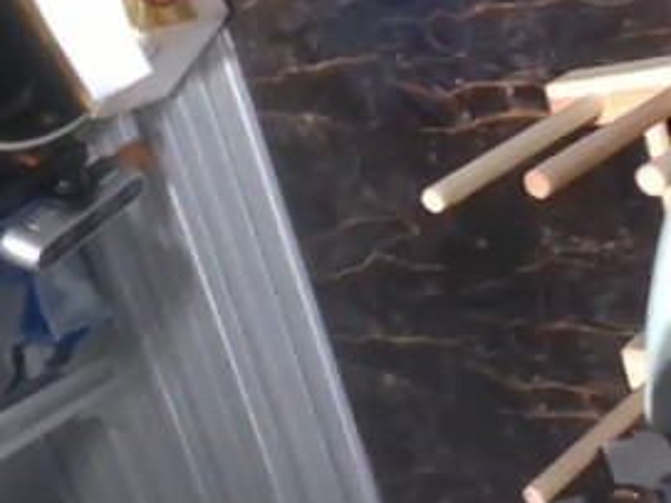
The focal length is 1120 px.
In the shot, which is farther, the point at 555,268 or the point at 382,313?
the point at 382,313

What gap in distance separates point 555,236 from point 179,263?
295 mm

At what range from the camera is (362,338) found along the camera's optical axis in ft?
1.977

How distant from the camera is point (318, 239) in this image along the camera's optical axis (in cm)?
59.4

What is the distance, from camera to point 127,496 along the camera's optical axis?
89.7cm

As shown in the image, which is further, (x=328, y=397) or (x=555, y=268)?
(x=328, y=397)

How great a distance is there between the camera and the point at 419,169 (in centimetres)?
51.9

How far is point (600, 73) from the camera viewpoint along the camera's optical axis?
0.400 m

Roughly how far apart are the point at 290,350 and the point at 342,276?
0.083m

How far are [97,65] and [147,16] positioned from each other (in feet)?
0.122

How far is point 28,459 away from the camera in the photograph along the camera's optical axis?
1.001 metres

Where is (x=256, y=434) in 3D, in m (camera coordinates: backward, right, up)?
(-0.722, -0.049, -0.115)

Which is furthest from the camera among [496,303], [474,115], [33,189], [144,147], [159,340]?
[159,340]

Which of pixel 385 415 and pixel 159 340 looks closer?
pixel 385 415

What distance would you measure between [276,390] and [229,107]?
180mm

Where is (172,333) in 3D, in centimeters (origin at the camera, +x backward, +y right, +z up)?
(-74.3, -10.3, -5.2)

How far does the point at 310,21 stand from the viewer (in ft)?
1.734

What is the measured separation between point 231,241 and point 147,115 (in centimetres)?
8.7

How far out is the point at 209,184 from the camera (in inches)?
25.38

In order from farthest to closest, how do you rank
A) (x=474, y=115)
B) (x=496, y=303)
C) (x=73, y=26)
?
1. (x=73, y=26)
2. (x=496, y=303)
3. (x=474, y=115)

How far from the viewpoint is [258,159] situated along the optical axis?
0.604 m

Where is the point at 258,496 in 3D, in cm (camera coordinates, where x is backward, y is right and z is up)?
(-75.4, -4.9, -16.0)

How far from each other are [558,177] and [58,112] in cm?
36.6
